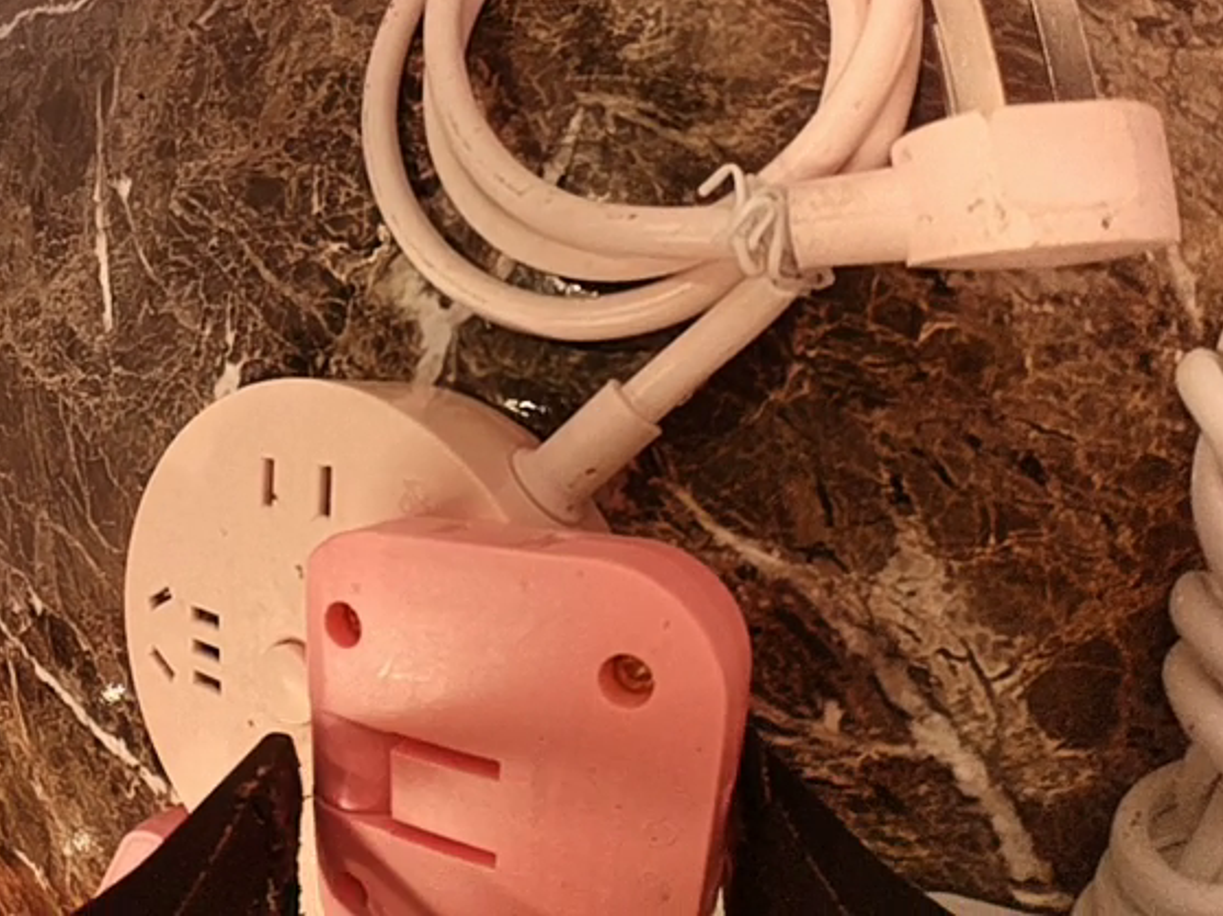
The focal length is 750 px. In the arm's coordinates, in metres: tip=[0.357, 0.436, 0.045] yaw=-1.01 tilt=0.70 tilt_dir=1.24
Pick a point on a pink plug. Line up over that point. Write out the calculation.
Pink plug: pixel (533, 695)
Where the gripper would land: (508, 772)
Error right in the image ≈ 0.013 m
Error up in the image ≈ 0.019 m
Image right, in the arm's axes = (cos(yaw), sin(yaw)) = (cos(-1.01), sin(-1.01)) = (0.532, -0.847)
Image up, in the arm's axes = (-sin(yaw), cos(yaw)) = (0.847, 0.532)
Move = error right * image right + error up * image up = 0.013 * (0.532, -0.847) + 0.019 * (0.847, 0.532) = (0.023, -0.001) m
Target = tip + move = (0.357, 0.436) + (0.023, -0.001) = (0.380, 0.435) m
Distance to move = sqrt(0.023^2 + (-0.001)^2) = 0.023 m
Lined up already (within 0.02 m)? 0.023 >= 0.02, so no
